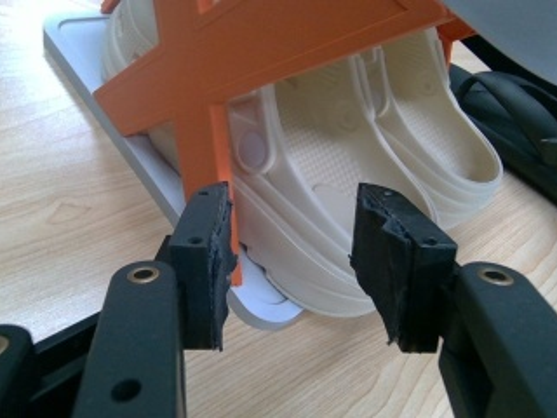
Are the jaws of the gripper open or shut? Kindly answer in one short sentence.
The jaws of the gripper are open.
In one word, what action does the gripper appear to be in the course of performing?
Grasping
What distance separates the surface at 305,157 from the camera in cm? Number only.
22.2
Distance, the surface at 73,314 to the cream slippers seen at 340,122 in cm? Number only.
17.4
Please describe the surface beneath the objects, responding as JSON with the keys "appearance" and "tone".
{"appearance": "wood-grain", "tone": "light"}
What depth does the camera see the surface at 256,380 at in cm? Number only.
18.1
The surface at 13,305 is how far from the surface at 227,79 in cm? Number only.
13.2
